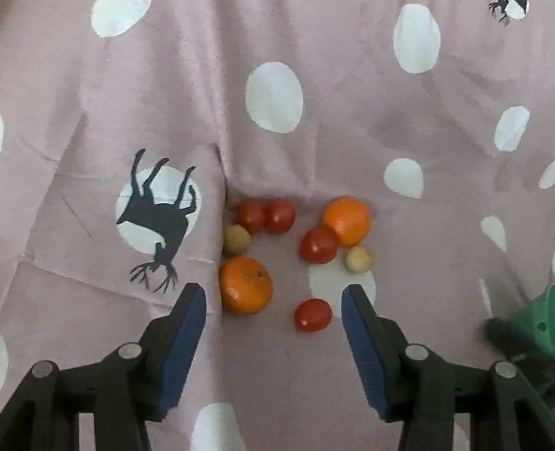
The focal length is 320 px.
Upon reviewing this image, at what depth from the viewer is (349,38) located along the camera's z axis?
256mm

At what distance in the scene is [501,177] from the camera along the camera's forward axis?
38.6cm

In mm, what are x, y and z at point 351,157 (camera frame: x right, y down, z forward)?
(79, -73, 324)

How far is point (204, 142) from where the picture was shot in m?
0.248

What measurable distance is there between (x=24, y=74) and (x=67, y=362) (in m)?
0.241

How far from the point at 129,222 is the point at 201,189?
6.2 cm

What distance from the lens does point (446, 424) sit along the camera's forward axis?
0.164ft

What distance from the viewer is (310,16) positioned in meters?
0.243

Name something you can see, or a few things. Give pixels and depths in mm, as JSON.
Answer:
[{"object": "pink polka-dot cloth", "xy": [276, 30], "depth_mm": 246}]

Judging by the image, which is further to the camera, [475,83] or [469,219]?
[469,219]

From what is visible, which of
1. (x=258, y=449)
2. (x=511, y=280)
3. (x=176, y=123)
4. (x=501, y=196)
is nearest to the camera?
(x=258, y=449)

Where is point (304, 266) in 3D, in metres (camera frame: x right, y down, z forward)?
(0.023, 0.035, 0.267)

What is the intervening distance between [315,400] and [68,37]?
35.9 cm

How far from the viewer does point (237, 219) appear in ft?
0.830

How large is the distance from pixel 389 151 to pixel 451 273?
6.33 inches

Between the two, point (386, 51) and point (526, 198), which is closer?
point (386, 51)

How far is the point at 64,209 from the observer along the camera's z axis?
198mm

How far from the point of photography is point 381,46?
25.8 centimetres
